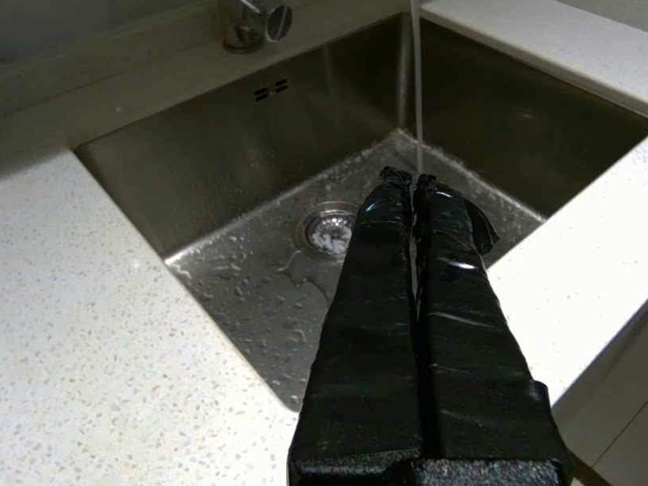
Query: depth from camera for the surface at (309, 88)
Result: around 71.3 centimeters
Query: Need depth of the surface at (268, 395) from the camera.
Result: around 33.4 centimeters
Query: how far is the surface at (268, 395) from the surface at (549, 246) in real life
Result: around 24.5 centimeters
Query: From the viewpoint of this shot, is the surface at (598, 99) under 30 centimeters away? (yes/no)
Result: no
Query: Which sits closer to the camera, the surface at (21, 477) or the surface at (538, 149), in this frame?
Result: the surface at (21, 477)
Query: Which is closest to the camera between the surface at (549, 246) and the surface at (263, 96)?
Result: the surface at (549, 246)
